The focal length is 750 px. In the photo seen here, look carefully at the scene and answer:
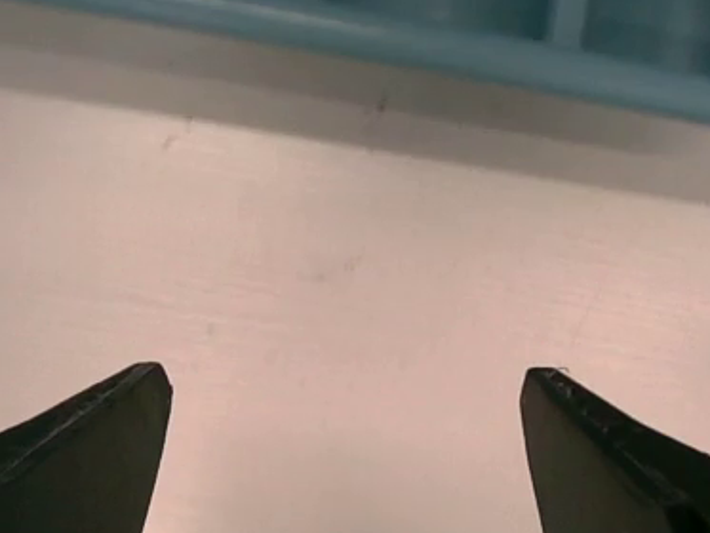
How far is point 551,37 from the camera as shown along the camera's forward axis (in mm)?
337

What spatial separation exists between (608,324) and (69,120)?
0.292 meters

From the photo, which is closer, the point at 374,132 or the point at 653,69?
the point at 653,69

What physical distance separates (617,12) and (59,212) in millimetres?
292

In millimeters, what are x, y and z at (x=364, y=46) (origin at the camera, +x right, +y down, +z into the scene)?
(4, -84, 287)

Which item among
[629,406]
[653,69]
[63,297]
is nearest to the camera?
[653,69]

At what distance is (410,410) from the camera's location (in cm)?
38.1

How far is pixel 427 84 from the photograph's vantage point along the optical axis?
38.2 cm

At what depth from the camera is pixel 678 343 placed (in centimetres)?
39.5

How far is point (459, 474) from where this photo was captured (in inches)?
15.09

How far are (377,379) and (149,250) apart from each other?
13.1 centimetres

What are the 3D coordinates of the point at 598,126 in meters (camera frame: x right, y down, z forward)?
(0.128, -0.073, 0.391)

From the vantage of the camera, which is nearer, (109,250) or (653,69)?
(653,69)

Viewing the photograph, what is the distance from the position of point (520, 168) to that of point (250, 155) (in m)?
0.139

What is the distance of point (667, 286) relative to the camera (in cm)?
39.5

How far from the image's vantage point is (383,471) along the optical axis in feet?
1.245

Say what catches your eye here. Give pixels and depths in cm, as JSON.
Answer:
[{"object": "tray wall", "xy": [398, 25], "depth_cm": 28.6}]

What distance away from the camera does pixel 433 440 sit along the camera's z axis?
0.382 metres
